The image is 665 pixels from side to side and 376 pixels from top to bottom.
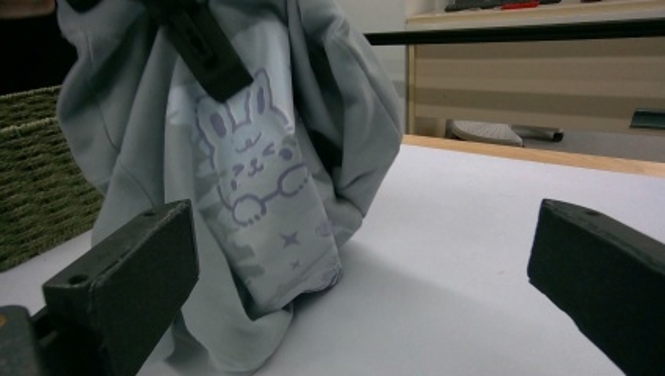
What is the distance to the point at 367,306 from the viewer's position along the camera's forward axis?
0.24 m

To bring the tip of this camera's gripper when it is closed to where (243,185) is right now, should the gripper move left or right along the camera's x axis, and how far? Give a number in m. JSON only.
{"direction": "left", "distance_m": 0.052}

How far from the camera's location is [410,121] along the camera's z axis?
5.342 feet

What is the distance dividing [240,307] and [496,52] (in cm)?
143.4

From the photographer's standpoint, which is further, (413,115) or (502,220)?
(413,115)

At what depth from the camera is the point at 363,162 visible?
0.667 feet

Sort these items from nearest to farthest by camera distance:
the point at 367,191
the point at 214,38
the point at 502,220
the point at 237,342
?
1. the point at 214,38
2. the point at 237,342
3. the point at 367,191
4. the point at 502,220

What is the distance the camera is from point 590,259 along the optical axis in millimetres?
71

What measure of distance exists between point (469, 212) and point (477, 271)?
86mm

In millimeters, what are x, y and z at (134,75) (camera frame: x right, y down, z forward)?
(-95, -54, 162)

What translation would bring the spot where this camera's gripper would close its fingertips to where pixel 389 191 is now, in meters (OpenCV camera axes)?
(0.056, -0.002, 0.272)

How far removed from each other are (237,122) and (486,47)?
1.41 m

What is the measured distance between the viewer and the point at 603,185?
354mm

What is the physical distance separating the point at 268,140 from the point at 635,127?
57.58 inches

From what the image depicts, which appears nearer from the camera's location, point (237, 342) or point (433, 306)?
point (237, 342)

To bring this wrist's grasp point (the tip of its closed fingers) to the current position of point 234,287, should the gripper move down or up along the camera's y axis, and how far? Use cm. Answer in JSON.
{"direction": "down", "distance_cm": 4.6}

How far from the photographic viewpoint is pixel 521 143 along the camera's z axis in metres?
1.77

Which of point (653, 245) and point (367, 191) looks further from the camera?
point (367, 191)

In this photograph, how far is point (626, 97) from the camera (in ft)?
3.76

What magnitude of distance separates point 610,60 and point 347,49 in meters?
1.38

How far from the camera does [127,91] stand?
6.43 inches

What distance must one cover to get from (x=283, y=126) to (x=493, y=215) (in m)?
0.25

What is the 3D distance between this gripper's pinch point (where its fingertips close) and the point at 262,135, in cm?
7.4

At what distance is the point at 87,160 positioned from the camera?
173 mm

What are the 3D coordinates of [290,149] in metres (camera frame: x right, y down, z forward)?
(-0.020, -0.019, 0.167)

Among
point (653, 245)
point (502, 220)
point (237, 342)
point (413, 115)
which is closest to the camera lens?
point (653, 245)

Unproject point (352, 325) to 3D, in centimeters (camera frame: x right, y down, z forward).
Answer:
(1.4, 9.2, 22.8)
